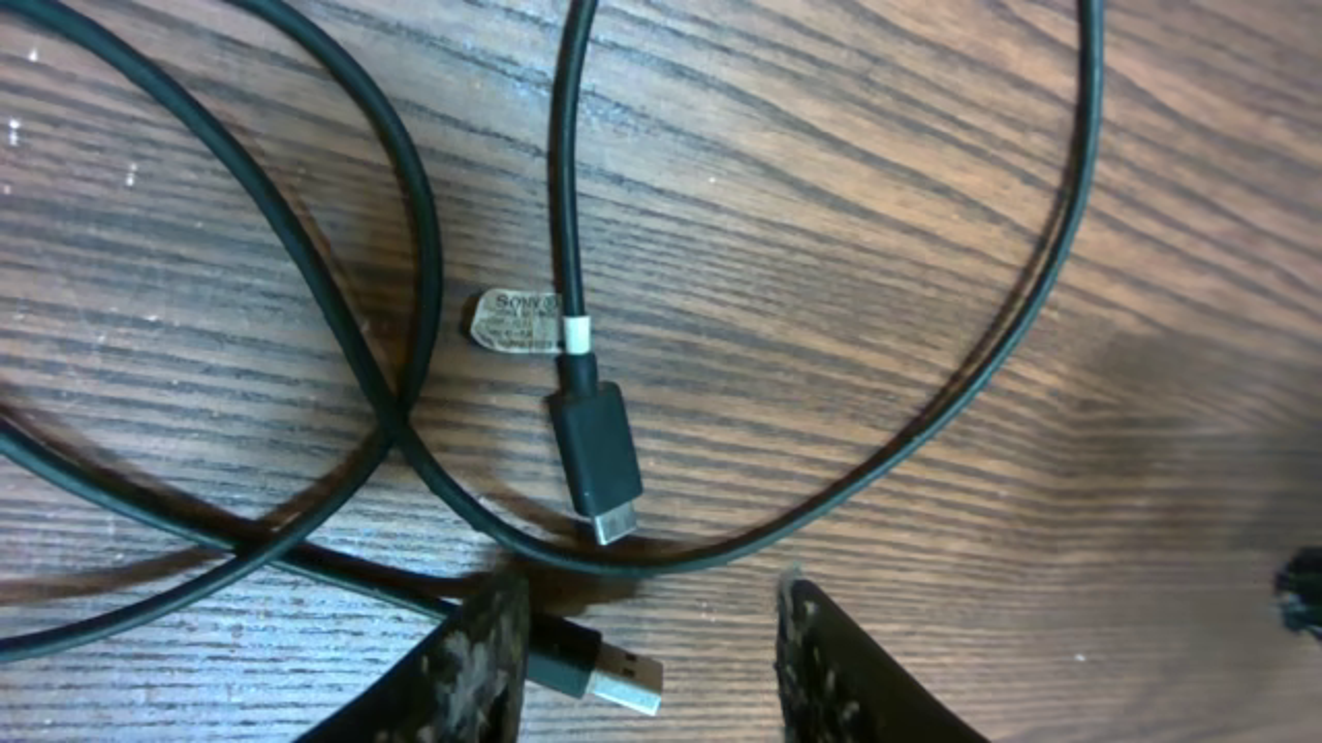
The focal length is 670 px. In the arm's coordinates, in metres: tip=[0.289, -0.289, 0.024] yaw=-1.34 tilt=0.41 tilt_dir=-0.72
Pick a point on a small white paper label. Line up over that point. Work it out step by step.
Small white paper label: pixel (517, 318)
Going straight down, the gripper lands at: (610, 537)
Offset right in the image: about -0.015 m
Offset up in the image: about 0.038 m
Image right, in the arm's axes = (cos(yaw), sin(yaw)) = (cos(-1.34), sin(-1.34)) = (0.229, -0.973)
Image up, in the arm's axes = (-sin(yaw), cos(yaw)) = (0.973, 0.229)
Move = offset right * image right + offset up * image up = -0.015 * (0.229, -0.973) + 0.038 * (0.973, 0.229) = (0.034, 0.023) m
Target = tip + move = (0.289, -0.289) + (0.034, 0.023) = (0.323, -0.266) m
Distance to move = sqrt(0.034^2 + 0.023^2) = 0.041 m
Lined up already (within 0.02 m)? 0.041 >= 0.02, so no
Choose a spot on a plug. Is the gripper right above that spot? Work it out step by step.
Plug: pixel (589, 420)
Going straight down, the gripper lands at: (610, 537)
Offset right in the image: about -0.003 m
Offset up in the image: about 0.021 m
Image right, in the arm's axes = (cos(yaw), sin(yaw)) = (cos(-1.34), sin(-1.34)) = (0.229, -0.973)
Image up, in the arm's axes = (-sin(yaw), cos(yaw)) = (0.973, 0.229)
Move = offset right * image right + offset up * image up = -0.003 * (0.229, -0.973) + 0.021 * (0.973, 0.229) = (0.020, 0.008) m
Target = tip + move = (0.289, -0.289) + (0.020, 0.008) = (0.309, -0.281) m
Distance to move = sqrt(0.020^2 + 0.008^2) = 0.022 m
Lined up (within 0.02 m)? 0.022 >= 0.02, so no
